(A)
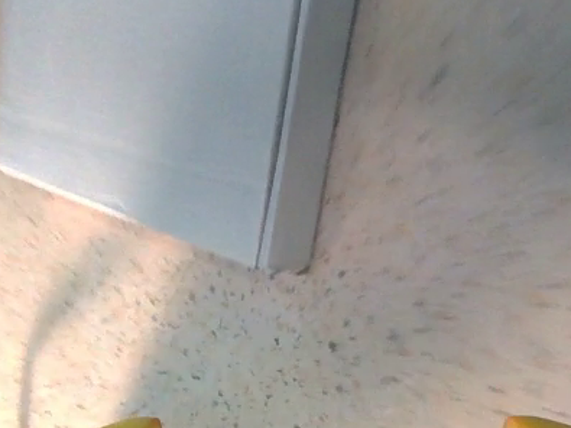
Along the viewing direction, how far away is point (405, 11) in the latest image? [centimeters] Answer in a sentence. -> The depth of point (405, 11) in the latest image is 19 centimetres.
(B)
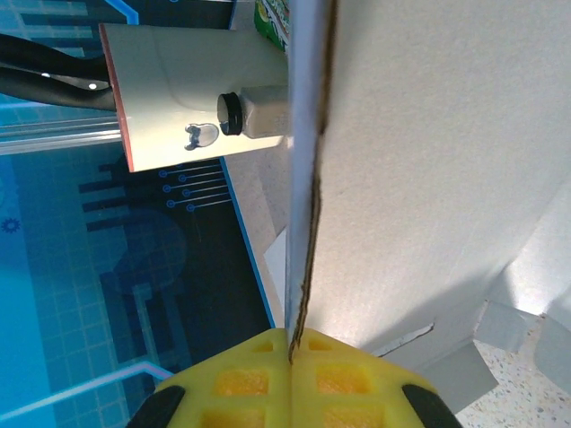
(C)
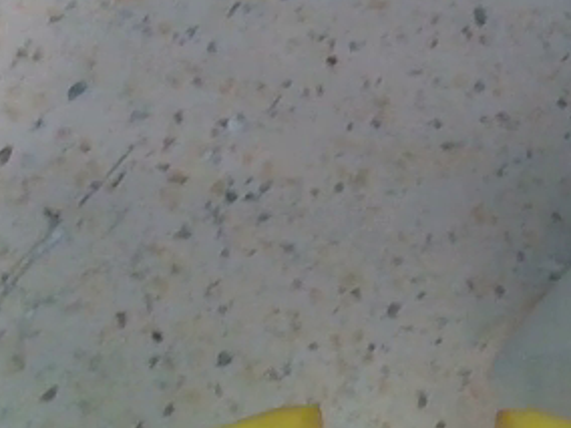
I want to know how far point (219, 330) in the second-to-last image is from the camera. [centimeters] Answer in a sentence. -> The estimated depth of point (219, 330) in the second-to-last image from the camera is 73 centimetres.
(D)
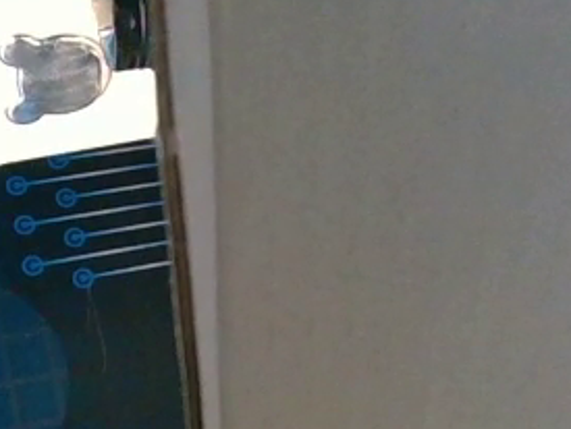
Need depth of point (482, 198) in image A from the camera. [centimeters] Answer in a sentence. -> As far as I can tell, point (482, 198) in image A is 18 centimetres from the camera.
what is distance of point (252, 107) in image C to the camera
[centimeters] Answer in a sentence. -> The estimated depth of point (252, 107) in image C from the camera is 17 centimetres.
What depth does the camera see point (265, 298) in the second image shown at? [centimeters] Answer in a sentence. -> The estimated depth of point (265, 298) in the second image shown from the camera is 75 centimetres.
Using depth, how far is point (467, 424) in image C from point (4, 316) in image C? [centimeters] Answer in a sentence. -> The segment joining point (467, 424) in image C and point (4, 316) in image C has a length of 9 centimetres.
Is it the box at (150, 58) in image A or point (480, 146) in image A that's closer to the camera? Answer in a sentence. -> Looking at the box at (150, 58) in image A and point (480, 146) in image A, the camera sits closer to point (480, 146) in image A.
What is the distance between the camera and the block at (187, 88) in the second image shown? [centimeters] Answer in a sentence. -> From the lens, the block at (187, 88) in the second image shown is about 37 centimetres away.
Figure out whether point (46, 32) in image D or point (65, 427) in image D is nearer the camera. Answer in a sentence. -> Looking at point (65, 427) in image D and point (46, 32) in image D, what sits nearer the lens is point (46, 32) in image D.
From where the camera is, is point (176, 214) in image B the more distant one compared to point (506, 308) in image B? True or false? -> true
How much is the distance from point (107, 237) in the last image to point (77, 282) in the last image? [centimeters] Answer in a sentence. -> The segment joining point (107, 237) in the last image and point (77, 282) in the last image has a length of 5 centimetres.
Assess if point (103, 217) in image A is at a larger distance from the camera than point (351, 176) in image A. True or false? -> true
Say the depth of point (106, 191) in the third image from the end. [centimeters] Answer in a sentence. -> Looking through the camera, point (106, 191) in the third image from the end is about 74 centimetres away.
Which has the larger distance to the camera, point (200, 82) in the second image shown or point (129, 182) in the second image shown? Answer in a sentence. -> Between point (200, 82) in the second image shown and point (129, 182) in the second image shown, the one lying at greater depth is point (129, 182) in the second image shown.
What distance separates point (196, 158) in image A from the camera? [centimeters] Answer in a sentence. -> Looking through the camera, point (196, 158) in image A is about 21 centimetres away.
